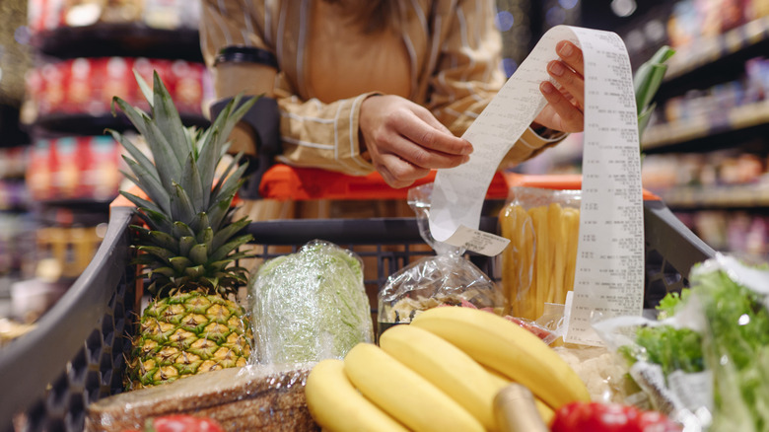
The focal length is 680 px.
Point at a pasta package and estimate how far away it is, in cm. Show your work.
Position in the image: (538, 249)
Edges: (529, 319), (546, 189)
Size in pixels = √((546 − 529)² + (319 − 189)²) = 131 px
Real size ≈ 15.7 cm
Depth = focal length × real size ÷ size in pixels = 680 × 15.7 ÷ 131 = 81.5 cm
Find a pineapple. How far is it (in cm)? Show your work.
Position in the image: (186, 245)
Edges: (157, 76), (189, 375)
Size in pixels = √((189 − 157)² + (375 − 76)²) = 301 px
Real size ≈ 34.7 cm
Depth = focal length × real size ÷ size in pixels = 680 × 34.7 ÷ 301 = 78.4 cm
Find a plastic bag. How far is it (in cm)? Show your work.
Position in the image: (435, 276)
Edges: (431, 183), (433, 306)
Size in pixels = √((433 − 431)² + (306 − 183)²) = 123 px
Real size ≈ 14.7 cm
Depth = focal length × real size ÷ size in pixels = 680 × 14.7 ÷ 123 = 81.3 cm
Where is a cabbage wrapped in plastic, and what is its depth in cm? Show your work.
Position in the image: (310, 305)
Edges: (256, 357), (359, 257)
Size in pixels = √((359 − 256)² + (357 − 257)²) = 144 px
Real size ≈ 17.3 cm
Depth = focal length × real size ÷ size in pixels = 680 × 17.3 ÷ 144 = 81.7 cm
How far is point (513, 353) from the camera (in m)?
0.568
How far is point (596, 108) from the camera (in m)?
0.635
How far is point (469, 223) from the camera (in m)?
0.786
